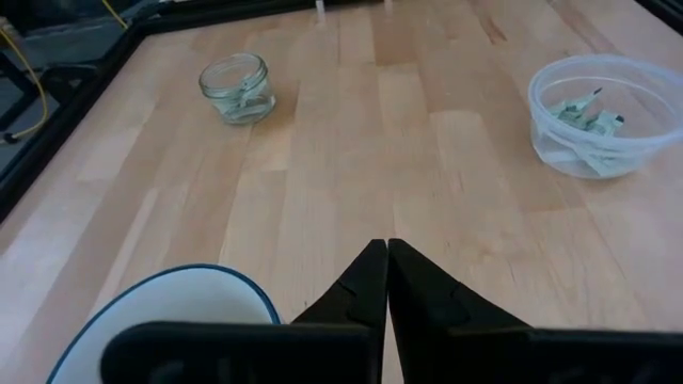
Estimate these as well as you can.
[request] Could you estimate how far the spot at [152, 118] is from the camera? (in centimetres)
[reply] The estimated depth of the spot at [152, 118] from the camera is 41.6 centimetres.
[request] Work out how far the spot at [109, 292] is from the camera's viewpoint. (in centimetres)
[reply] The distance from the camera to the spot at [109, 292] is 26.4 centimetres.
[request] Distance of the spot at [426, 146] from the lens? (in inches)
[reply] The spot at [426, 146] has a depth from the camera of 12.5 inches.
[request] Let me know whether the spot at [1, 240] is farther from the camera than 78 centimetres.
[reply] no
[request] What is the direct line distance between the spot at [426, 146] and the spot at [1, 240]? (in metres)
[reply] Measured in 3D, the distance from the spot at [426, 146] to the spot at [1, 240] is 0.404 metres.
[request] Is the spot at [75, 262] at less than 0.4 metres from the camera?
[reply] yes
